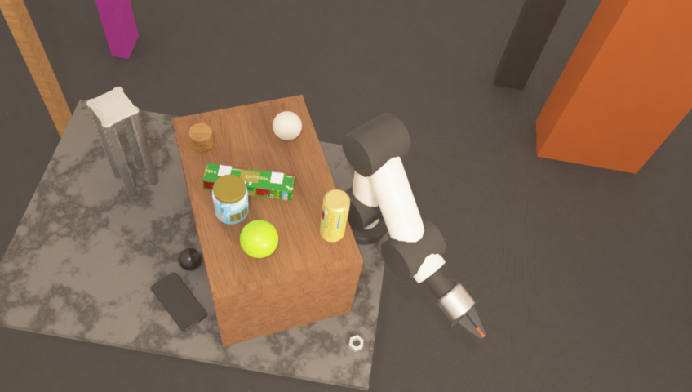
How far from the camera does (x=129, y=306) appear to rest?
60.85 inches

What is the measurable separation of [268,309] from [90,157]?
28.75 inches

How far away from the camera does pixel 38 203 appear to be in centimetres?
167.0

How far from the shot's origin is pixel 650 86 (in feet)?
8.360

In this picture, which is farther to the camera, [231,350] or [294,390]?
[294,390]

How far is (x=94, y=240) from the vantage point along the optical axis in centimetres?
162.9

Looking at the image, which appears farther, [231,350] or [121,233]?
[121,233]

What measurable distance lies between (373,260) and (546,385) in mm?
1176

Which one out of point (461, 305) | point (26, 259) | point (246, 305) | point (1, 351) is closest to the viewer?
point (246, 305)

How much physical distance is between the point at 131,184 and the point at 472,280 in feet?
4.962

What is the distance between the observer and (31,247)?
160.4cm

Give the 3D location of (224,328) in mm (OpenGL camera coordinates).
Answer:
(-271, -294, -1419)

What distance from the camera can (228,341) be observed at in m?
1.497

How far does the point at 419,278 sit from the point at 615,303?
1.516m

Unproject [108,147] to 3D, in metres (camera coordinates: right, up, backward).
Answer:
(-0.598, 0.122, -1.614)

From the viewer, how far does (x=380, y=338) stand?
97.68 inches

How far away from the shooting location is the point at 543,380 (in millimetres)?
2453
